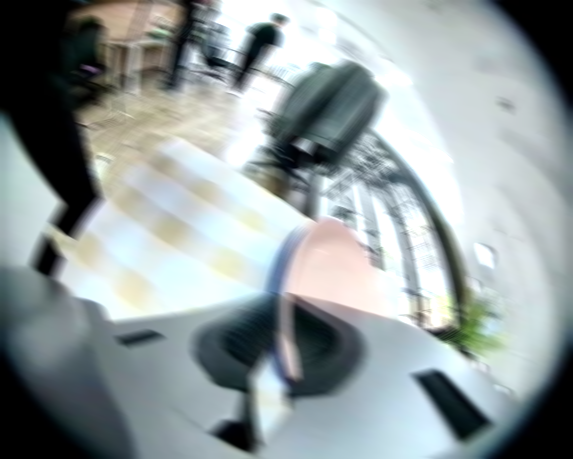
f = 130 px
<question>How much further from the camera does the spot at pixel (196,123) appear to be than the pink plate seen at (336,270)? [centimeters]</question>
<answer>94.7 cm</answer>
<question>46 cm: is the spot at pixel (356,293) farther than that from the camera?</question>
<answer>No</answer>
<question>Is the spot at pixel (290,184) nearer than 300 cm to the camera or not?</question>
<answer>Yes</answer>
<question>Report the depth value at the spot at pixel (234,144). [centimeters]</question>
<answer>129.3 cm</answer>
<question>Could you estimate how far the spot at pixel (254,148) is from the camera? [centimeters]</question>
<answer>142.5 cm</answer>
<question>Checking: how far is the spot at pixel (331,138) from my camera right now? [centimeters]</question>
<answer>66.5 cm</answer>
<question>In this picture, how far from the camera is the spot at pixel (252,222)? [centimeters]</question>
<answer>17.6 cm</answer>
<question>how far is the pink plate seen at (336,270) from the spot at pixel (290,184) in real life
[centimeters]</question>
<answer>140.7 cm</answer>
